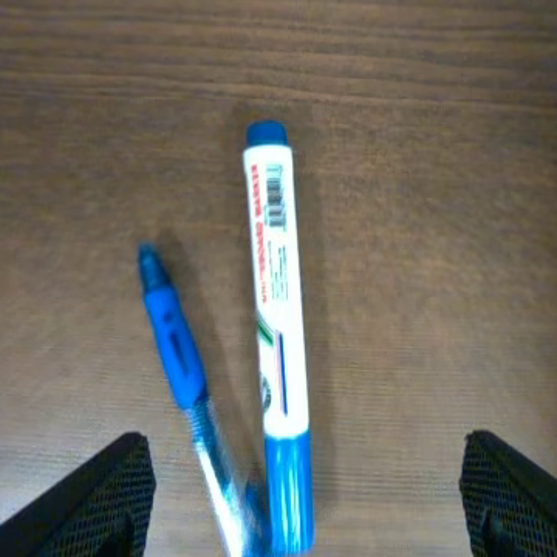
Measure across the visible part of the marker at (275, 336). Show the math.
Physical size ≈ 1.5 cm
Opposite edges: (257, 338), (303, 334)
Apparent size = √((303 − 257)² + (338 − 334)²) = 46 px
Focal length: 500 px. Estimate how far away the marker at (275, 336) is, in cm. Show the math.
Distance = focal length × physical size ÷ apparent size = 500 × 1.5 ÷ 46 = 16.3 cm
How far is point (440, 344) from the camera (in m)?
0.172
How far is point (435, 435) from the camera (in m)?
0.173
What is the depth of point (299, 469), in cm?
16.2
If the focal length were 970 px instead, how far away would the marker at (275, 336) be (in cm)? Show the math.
Distance = focal length × physical size ÷ apparent size = 970 × 1.5 ÷ 46 = 31.6 cm
